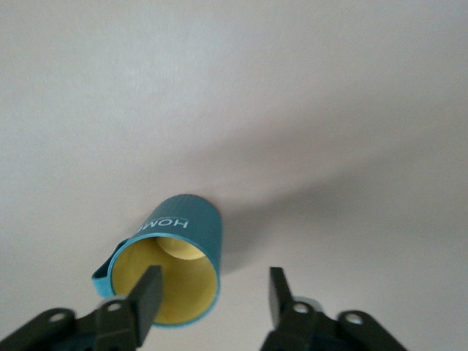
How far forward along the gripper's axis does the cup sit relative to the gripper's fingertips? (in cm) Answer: 11.8 cm along the approach axis.
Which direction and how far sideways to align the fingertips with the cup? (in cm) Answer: From here, 3.0 cm left.
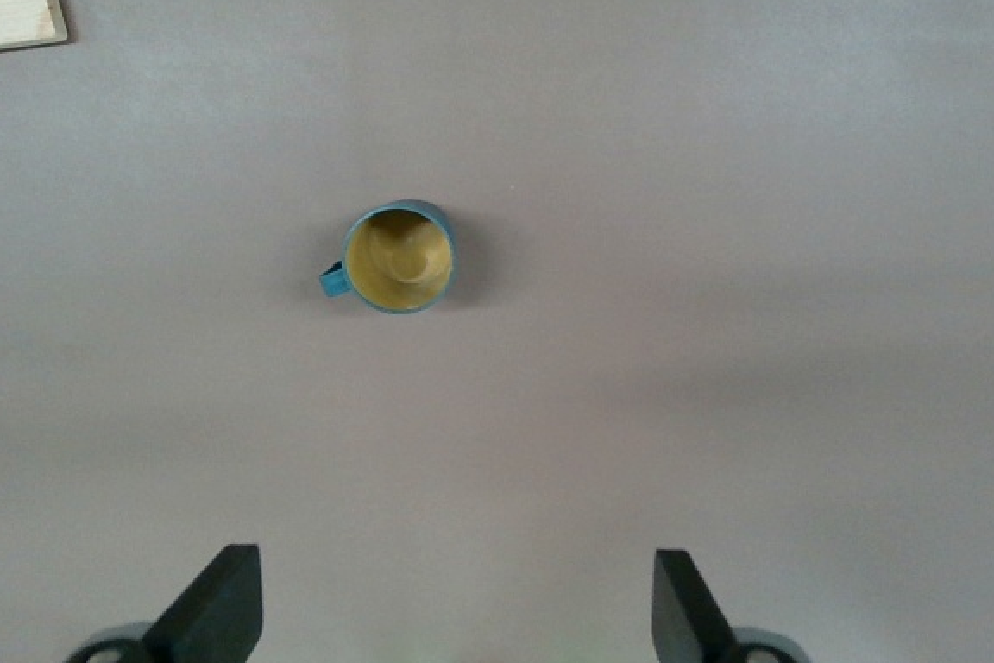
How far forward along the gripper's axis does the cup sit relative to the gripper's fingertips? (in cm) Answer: 43.3 cm along the approach axis.
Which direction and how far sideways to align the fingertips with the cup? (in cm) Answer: From here, 8.2 cm left.
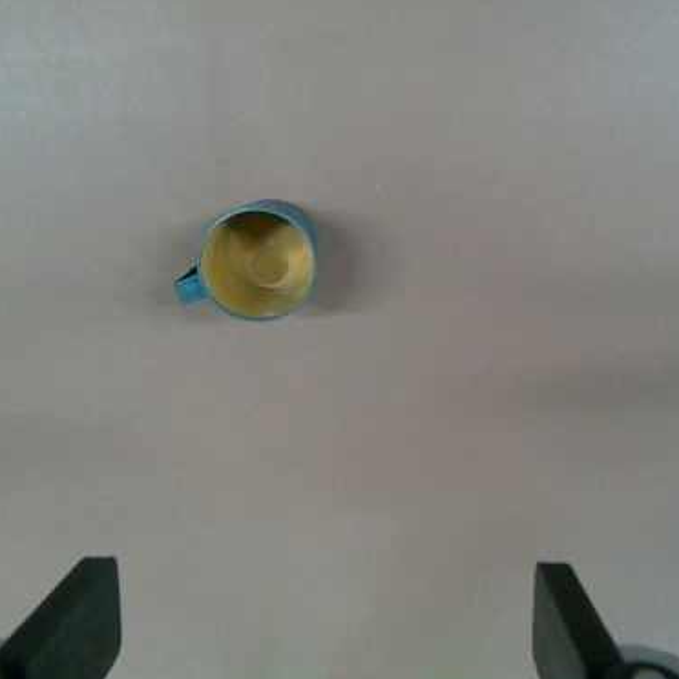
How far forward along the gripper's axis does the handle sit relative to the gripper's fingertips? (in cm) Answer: 35.9 cm along the approach axis.
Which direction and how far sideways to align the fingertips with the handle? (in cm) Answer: From here, 12.7 cm left.
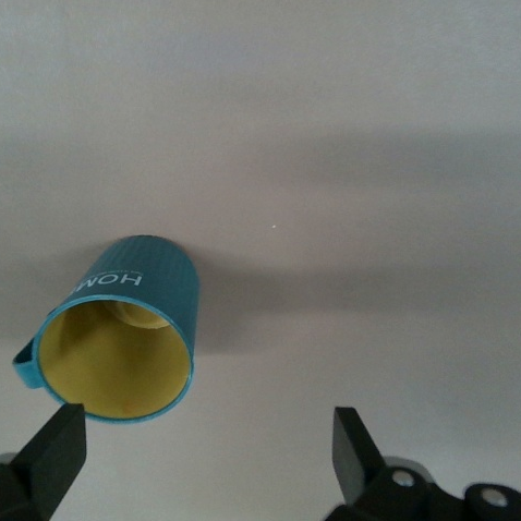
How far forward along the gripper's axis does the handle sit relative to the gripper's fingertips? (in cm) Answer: 7.8 cm along the approach axis.
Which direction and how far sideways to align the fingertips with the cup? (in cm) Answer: From here, 7.5 cm left.
